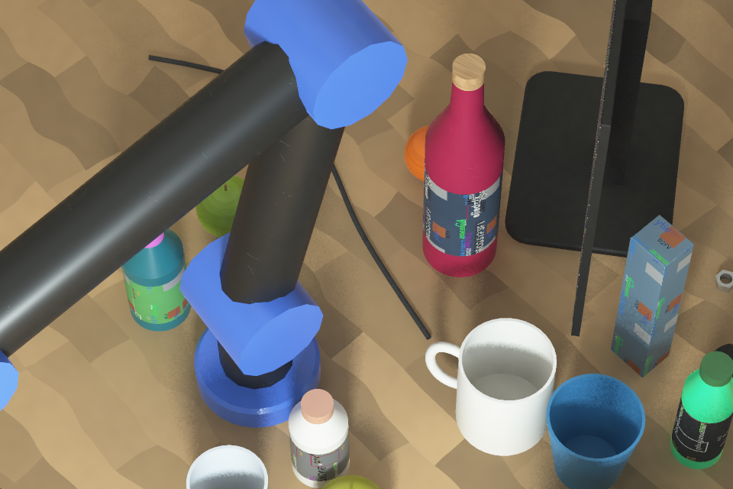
**Question:** Tell me the distance from the camera to the bottle near 704,412.
(A) 1.95 metres
(B) 3.65 metres
**Answer:** (A)

**Question:** By how much does the camera's distance to the point at 671,32 exceed its distance to the box near 651,295?
(A) 0.35 metres
(B) 0.23 metres
**Answer:** (A)

**Question:** Is the point at 422,331 nearer than 5 metres to the camera or not?
(A) No
(B) Yes
**Answer:** (B)

**Question:** How far away does the point at 263,116 sit from the point where this was shot?
(A) 1.72 metres
(B) 0.64 metres
(C) 1.04 metres
(D) 2.82 metres
**Answer:** (A)

**Question:** Could you work out the distance between the bottle near 704,412 and the box near 651,295?
(A) 0.12 metres
(B) 0.05 metres
(C) 0.08 metres
**Answer:** (A)

**Question:** How much larger is the depth of the point at 476,257 than that of the point at 384,30?
(A) 0.62 metres
(B) 0.42 metres
(C) 0.19 metres
(D) 0.28 metres
**Answer:** (B)

